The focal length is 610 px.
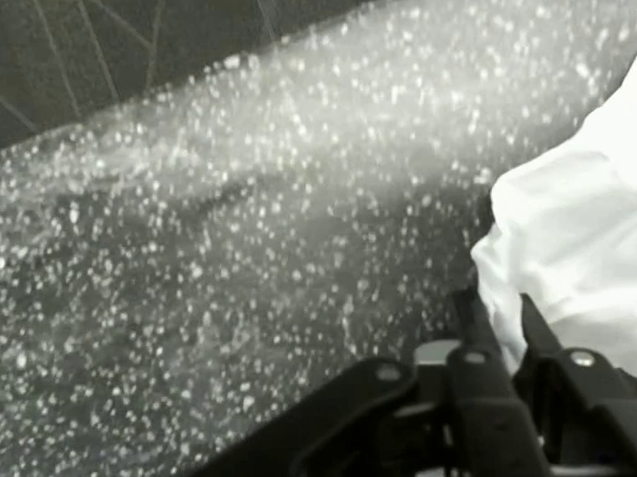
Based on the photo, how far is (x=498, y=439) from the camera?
9.1cm

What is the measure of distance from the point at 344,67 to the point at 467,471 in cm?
12.0

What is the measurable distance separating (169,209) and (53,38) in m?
1.109

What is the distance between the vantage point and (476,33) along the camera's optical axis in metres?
0.161

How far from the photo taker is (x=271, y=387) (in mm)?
189

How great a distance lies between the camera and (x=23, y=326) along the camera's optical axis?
209mm

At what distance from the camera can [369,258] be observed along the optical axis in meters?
0.177

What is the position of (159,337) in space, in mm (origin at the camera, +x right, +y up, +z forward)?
(-49, -31, 197)

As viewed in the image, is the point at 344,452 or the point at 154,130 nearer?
the point at 344,452

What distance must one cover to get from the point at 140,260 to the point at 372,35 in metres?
0.097

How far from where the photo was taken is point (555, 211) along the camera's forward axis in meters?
0.149

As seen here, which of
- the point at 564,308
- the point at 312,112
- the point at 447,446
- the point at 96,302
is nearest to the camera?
the point at 447,446

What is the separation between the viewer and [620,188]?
14.4 cm

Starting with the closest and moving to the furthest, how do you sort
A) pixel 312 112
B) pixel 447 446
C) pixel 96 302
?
pixel 447 446 → pixel 312 112 → pixel 96 302

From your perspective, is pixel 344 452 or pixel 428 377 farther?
pixel 428 377

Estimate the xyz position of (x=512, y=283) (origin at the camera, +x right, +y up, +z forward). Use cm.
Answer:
(5.0, -1.2, 15.3)

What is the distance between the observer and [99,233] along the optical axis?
0.198m

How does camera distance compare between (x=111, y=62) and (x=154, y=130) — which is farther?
(x=111, y=62)

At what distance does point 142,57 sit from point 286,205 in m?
1.030

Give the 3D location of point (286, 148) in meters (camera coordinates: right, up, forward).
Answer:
(-0.009, 0.026, 0.179)

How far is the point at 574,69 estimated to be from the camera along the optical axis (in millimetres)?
156

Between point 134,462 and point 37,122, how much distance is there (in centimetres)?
111.8

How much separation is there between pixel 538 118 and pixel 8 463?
0.667 ft
